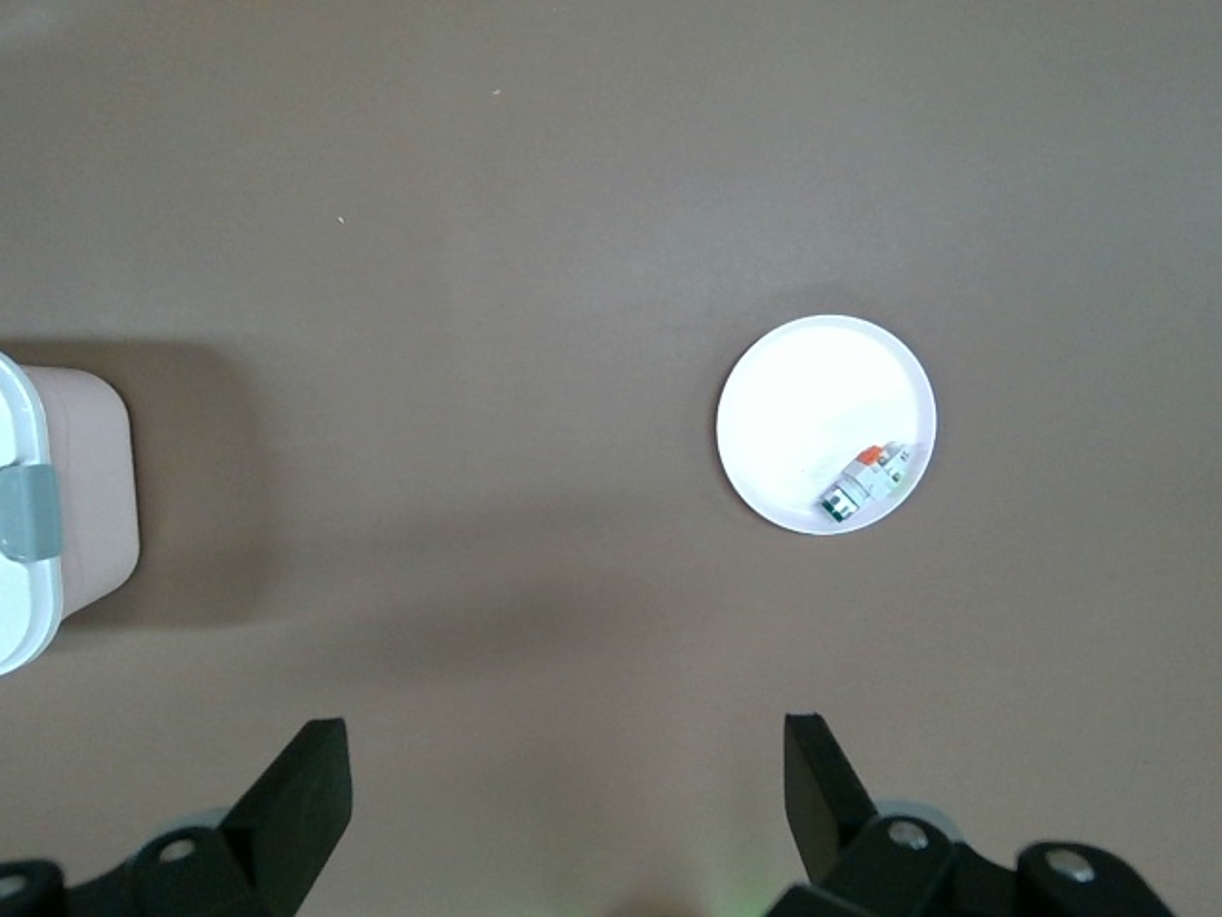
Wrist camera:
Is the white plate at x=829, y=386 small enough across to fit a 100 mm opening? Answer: No
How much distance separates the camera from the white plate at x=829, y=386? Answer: Around 62.6 cm.
